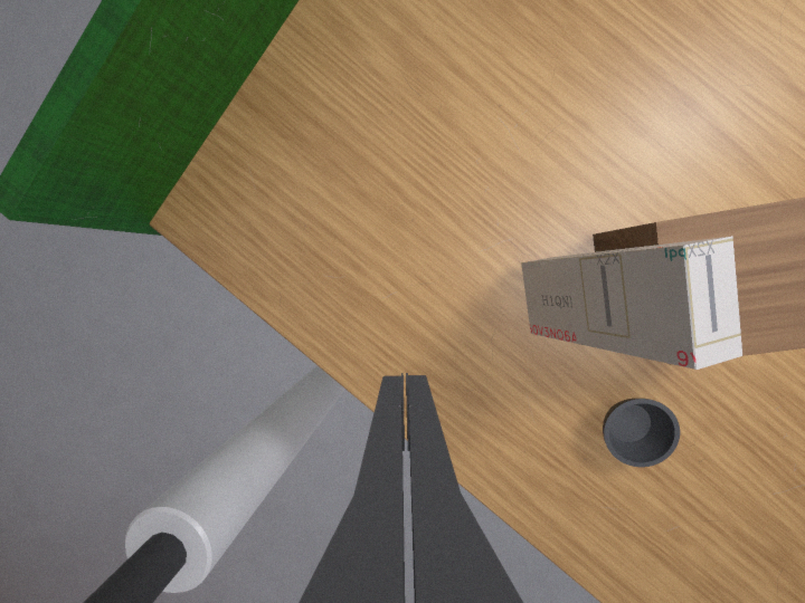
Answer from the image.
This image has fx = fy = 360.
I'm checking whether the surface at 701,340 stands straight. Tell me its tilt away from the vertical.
69 deg
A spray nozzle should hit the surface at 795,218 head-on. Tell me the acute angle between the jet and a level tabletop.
90 deg
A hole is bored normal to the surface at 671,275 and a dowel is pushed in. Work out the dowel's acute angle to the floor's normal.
69 deg
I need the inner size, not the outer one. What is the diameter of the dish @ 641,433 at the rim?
4.9 centimetres
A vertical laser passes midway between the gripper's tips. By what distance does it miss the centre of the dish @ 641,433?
19.6 centimetres
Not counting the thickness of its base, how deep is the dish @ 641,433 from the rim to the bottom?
1.8 centimetres
